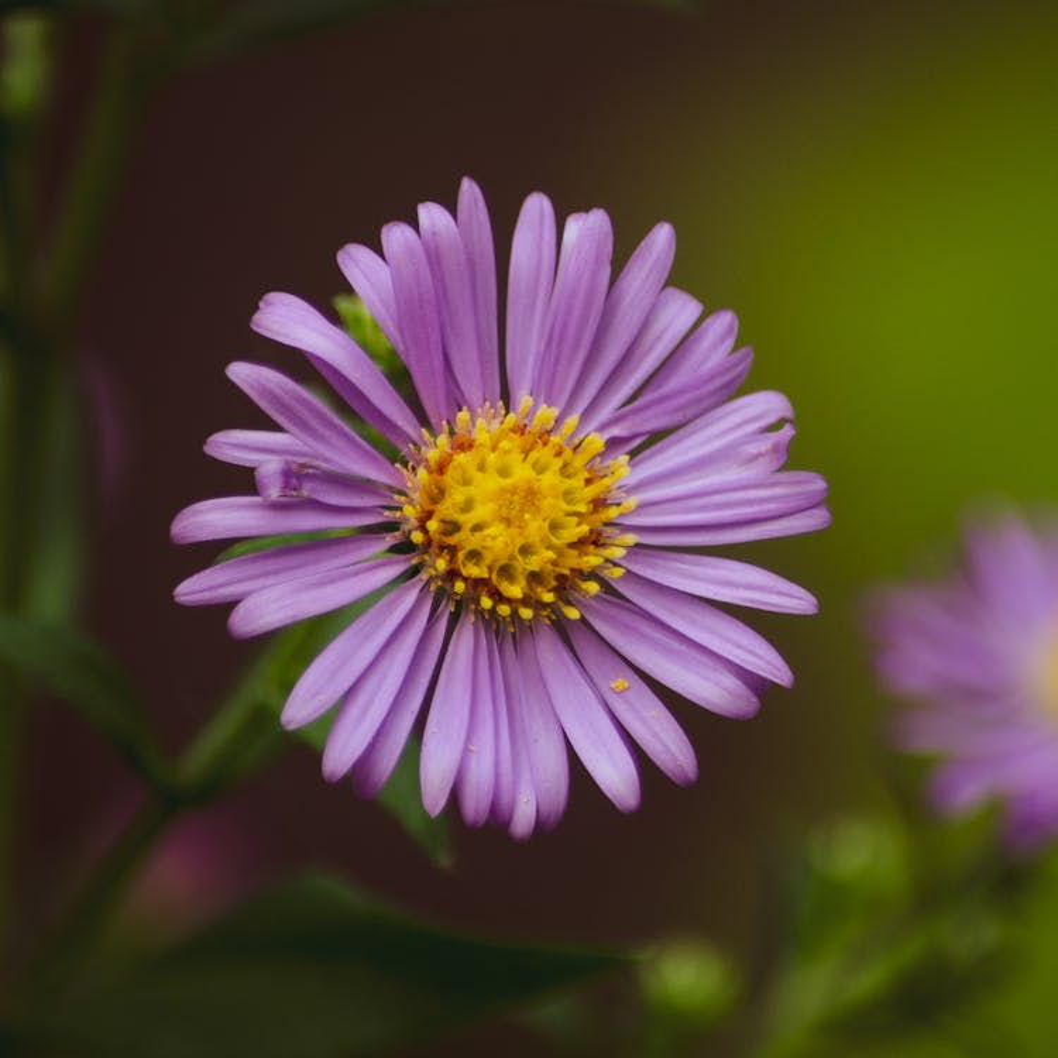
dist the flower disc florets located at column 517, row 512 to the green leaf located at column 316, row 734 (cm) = 1.5
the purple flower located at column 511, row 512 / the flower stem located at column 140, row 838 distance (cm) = 2.5
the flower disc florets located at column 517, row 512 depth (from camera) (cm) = 11.7
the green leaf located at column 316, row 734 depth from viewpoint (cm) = 11.0
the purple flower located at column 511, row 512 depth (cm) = 11.6
